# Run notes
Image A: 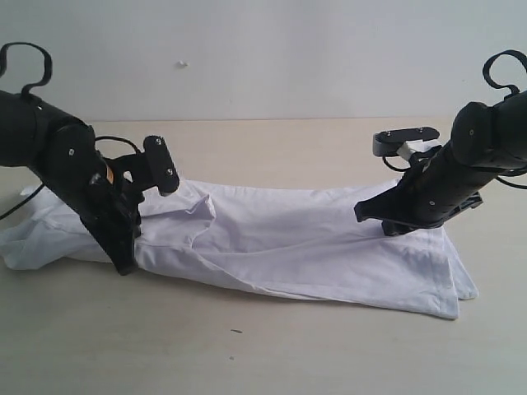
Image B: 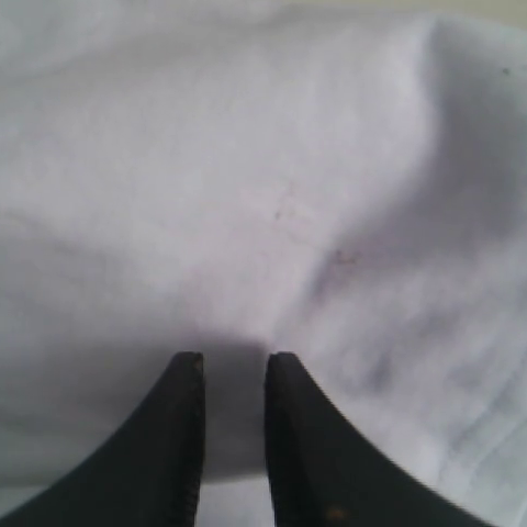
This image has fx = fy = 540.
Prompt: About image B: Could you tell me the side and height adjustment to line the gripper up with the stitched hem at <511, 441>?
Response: About 2.6 inches to the right and 0.7 inches down.

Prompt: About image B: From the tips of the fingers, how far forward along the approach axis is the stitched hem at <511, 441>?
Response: 0.2 inches from the fingertips.

